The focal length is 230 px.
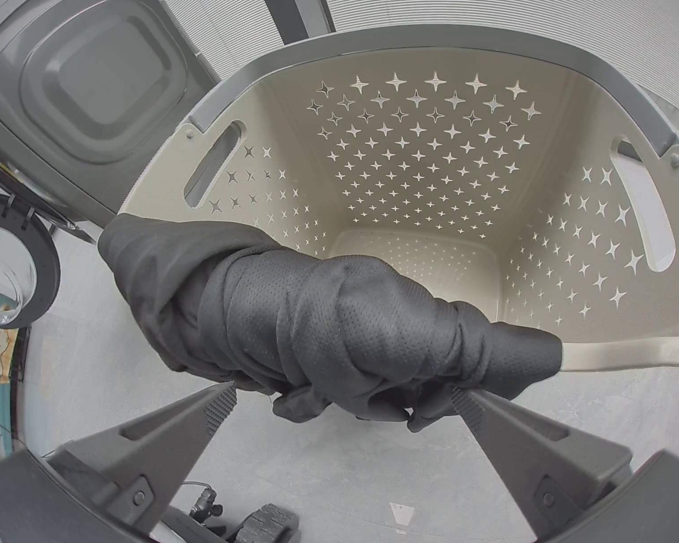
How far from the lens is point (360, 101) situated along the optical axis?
0.731 feet

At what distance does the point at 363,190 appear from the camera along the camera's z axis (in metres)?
0.365

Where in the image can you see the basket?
(444, 40)

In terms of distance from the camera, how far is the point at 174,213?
172 millimetres

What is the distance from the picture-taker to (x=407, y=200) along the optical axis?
0.356m

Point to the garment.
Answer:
(310, 320)

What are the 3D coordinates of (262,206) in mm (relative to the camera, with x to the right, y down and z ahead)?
(-98, -83, 281)

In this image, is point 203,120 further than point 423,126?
No

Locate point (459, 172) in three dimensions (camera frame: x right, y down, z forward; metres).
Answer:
(0.156, -0.128, 0.267)

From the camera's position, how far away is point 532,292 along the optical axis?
0.243 meters

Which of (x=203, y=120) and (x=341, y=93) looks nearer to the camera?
(x=203, y=120)

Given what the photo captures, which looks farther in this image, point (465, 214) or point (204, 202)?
point (465, 214)

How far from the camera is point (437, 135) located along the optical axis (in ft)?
0.761

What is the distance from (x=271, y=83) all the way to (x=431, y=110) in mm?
179

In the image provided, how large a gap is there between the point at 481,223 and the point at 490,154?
0.130 m

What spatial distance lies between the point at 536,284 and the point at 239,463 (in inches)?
23.04

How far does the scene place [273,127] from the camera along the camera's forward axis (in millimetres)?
249

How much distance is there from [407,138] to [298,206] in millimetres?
182

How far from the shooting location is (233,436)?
379 millimetres
